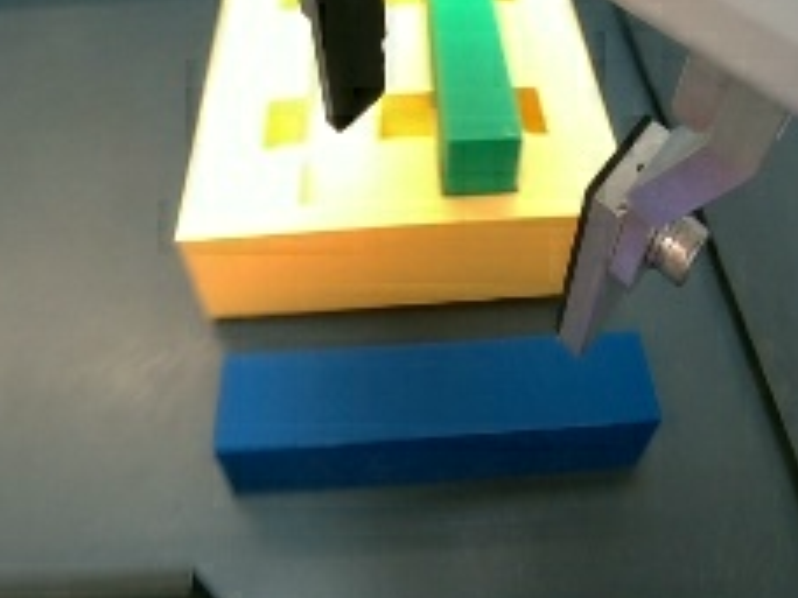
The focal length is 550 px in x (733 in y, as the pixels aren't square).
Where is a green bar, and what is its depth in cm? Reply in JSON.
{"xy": [481, 138], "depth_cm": 26.0}
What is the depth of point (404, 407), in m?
0.244
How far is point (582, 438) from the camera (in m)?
0.249
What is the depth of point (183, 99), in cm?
39.4
